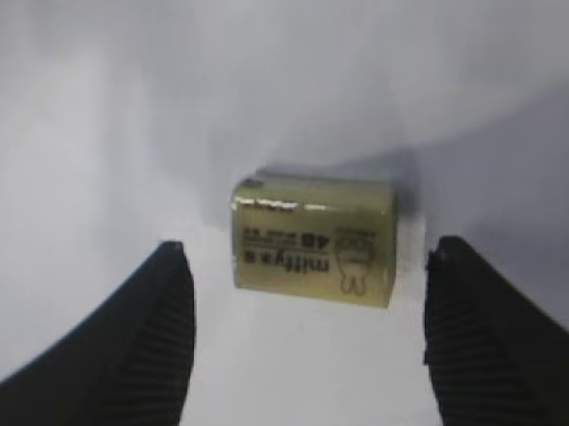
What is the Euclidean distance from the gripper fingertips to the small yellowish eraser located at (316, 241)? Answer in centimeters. 1.1 centimeters
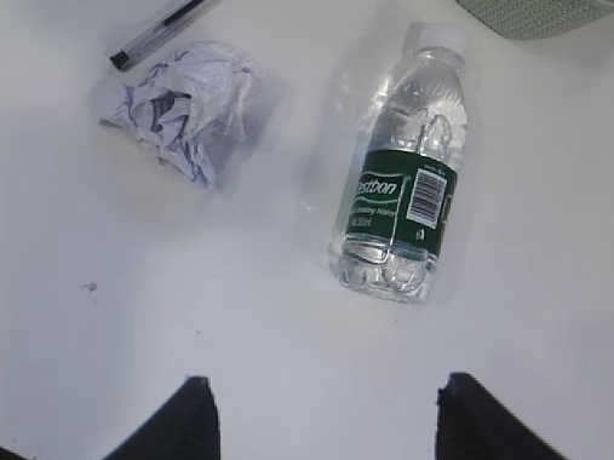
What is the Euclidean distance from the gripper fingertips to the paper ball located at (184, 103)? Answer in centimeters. 24.2 centimeters
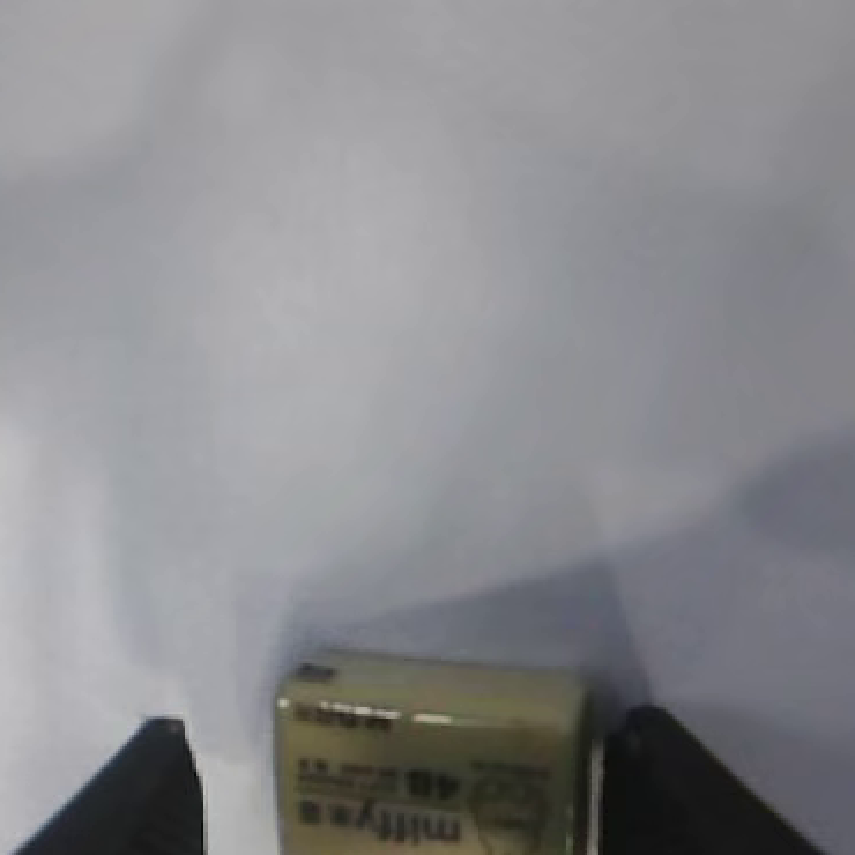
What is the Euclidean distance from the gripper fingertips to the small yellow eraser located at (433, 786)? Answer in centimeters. 1.2 centimeters
